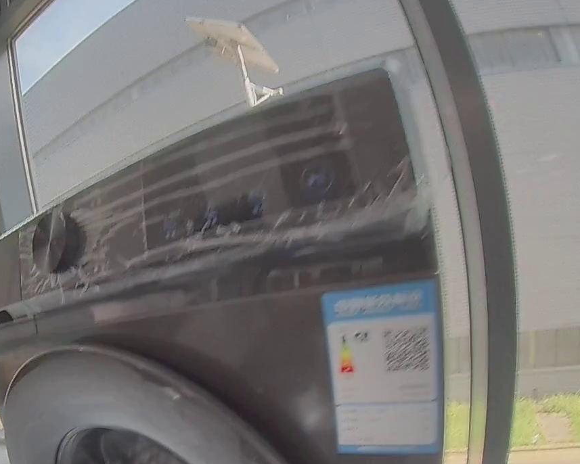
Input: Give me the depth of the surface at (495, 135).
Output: about 0.648m
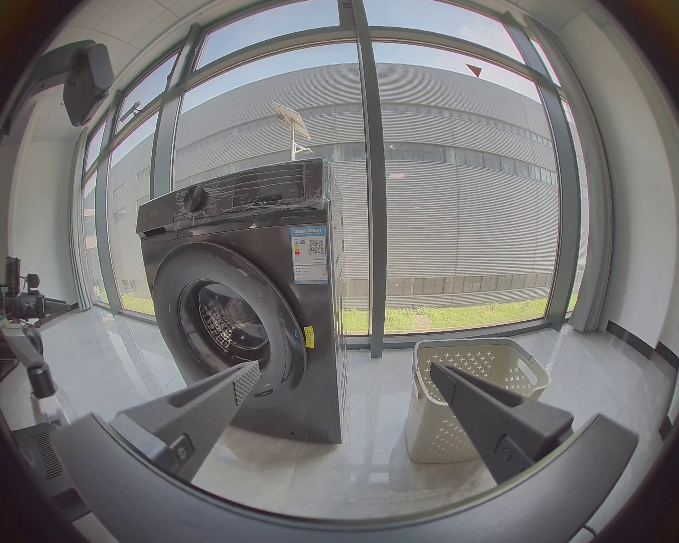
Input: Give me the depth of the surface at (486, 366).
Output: about 0.492m
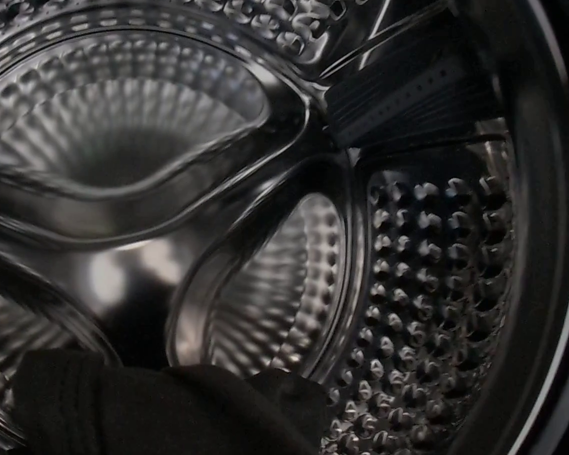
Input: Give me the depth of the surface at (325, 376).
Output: about 0.292m
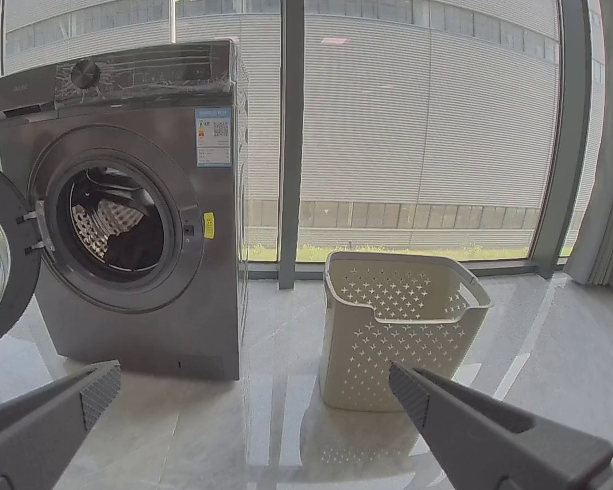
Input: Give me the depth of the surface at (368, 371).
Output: about 0.651m
